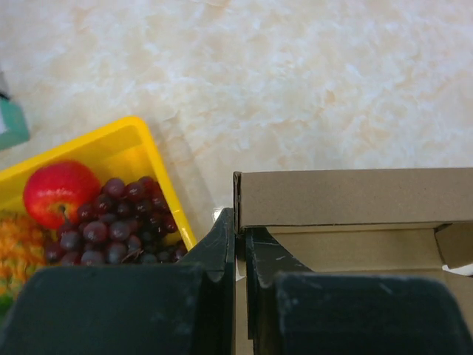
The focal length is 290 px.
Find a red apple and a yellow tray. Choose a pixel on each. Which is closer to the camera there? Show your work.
Red apple: at (55, 188), depth ~ 29.4 cm
Yellow tray: at (126, 141), depth ~ 36.1 cm
Comparison: 29.4 < 36.1
Closer: red apple
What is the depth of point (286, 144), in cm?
38.8
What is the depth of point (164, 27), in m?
0.407
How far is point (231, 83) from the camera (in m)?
0.398
